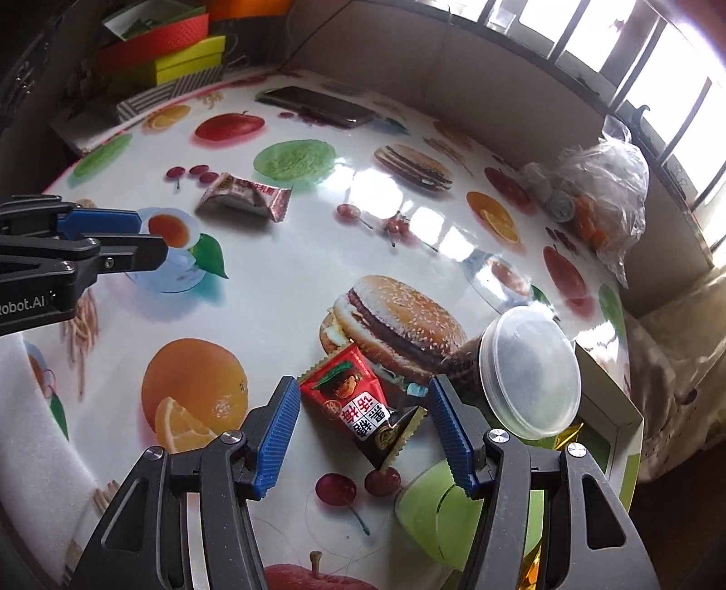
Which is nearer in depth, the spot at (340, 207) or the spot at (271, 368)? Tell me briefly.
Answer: The spot at (271, 368) is closer.
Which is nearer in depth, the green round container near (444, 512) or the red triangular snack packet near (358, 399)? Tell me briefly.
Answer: The green round container is closer.
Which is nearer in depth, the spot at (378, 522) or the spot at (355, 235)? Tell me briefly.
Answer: The spot at (378, 522) is closer.
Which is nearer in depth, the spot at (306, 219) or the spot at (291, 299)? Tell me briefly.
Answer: The spot at (291, 299) is closer.
